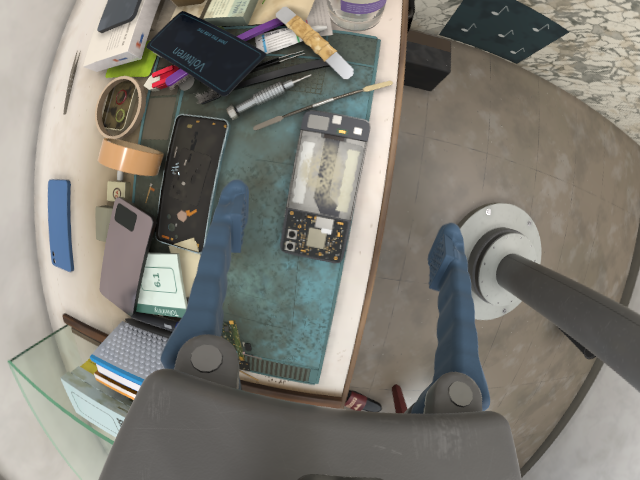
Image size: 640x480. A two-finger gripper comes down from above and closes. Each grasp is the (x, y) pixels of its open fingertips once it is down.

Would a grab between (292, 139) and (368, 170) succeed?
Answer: Yes

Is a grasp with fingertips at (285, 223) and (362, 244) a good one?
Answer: No

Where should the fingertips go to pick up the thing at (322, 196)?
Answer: [[283, 180], [363, 196]]

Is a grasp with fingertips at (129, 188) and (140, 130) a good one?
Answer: Yes

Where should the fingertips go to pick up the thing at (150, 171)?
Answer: [[125, 178], [136, 137]]

